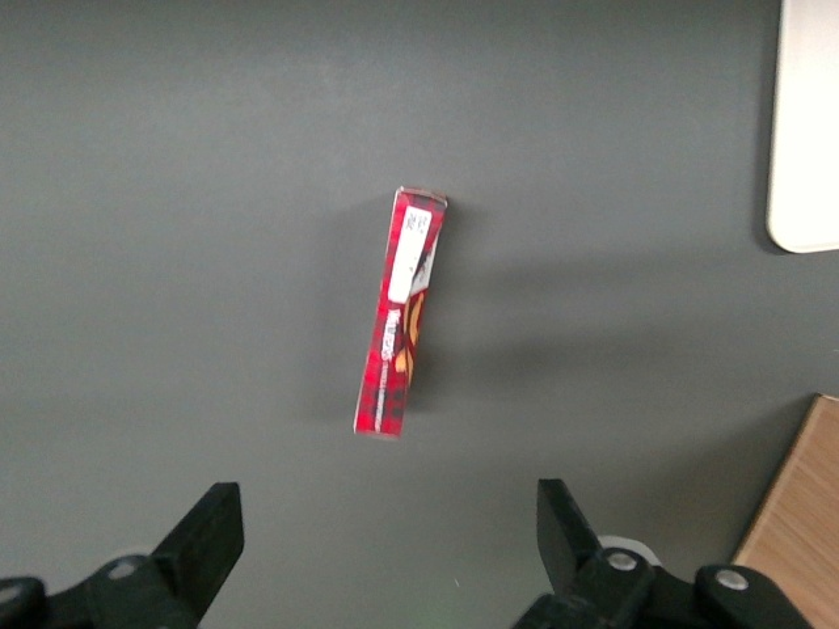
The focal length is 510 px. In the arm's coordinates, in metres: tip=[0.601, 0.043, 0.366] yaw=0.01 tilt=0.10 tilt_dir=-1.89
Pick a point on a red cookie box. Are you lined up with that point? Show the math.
Red cookie box: pixel (400, 311)
Where the gripper would land: (418, 289)
Gap right in the picture: about -0.013 m
Gap up in the picture: about -0.005 m
Picture right, in the arm's axes = (cos(yaw), sin(yaw)) = (cos(0.01), sin(0.01)) = (1.000, 0.010)
Picture up, in the arm's axes = (-sin(yaw), cos(yaw)) = (-0.010, 1.000)
Move = gap right * picture right + gap up * picture up = -0.013 * (1.000, 0.010) + (-0.005) * (-0.010, 1.000) = (-0.013, -0.005) m
New position = tip + move = (0.601, 0.043) + (-0.013, -0.005) = (0.588, 0.038) m
Length of the move = sqrt((-0.013)^2 + (-0.005)^2) = 0.014 m
Lined up (within 0.02 m)? 0.014 < 0.02, so yes
